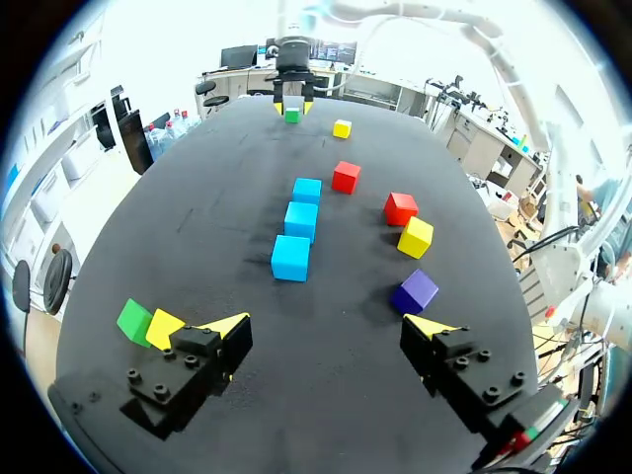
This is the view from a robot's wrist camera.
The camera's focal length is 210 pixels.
A list of the two items meant to run from right to left was accidentally written left to right. Which item heads that mistaken list, the blue cube located at x=290, y=254 or the purple cube located at x=416, y=293? The blue cube.
To get the blue cube located at x=290, y=254 sliding toward the yellow cube located at x=416, y=239, which side of it do I hit, right or left, camera view? Left.
Suppose the planner flips the frame vertically. Which side, left or right, holds the purple cube located at x=416, y=293? Right.
To make the centring error on the yellow cube located at x=416, y=239 worse, should the camera be rotated right or left? Left.
If the screen darkens row by row starting at the bottom, which of the red cube located at x=400, y=207 or the purple cube located at x=416, y=293 goes dark first? The purple cube.
